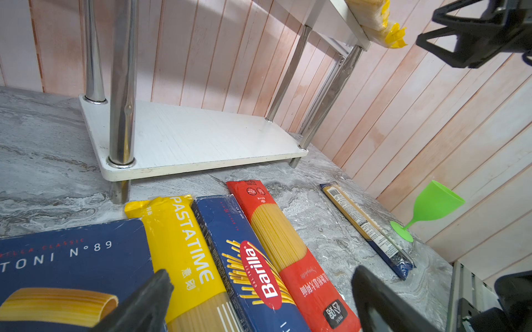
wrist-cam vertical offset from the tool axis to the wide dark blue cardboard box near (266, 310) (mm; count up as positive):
-130
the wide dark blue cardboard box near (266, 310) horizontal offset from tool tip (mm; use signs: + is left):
-8
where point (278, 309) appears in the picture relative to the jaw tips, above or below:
below
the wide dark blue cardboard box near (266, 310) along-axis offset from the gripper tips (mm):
56
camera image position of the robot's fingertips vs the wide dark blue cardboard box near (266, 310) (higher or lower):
higher
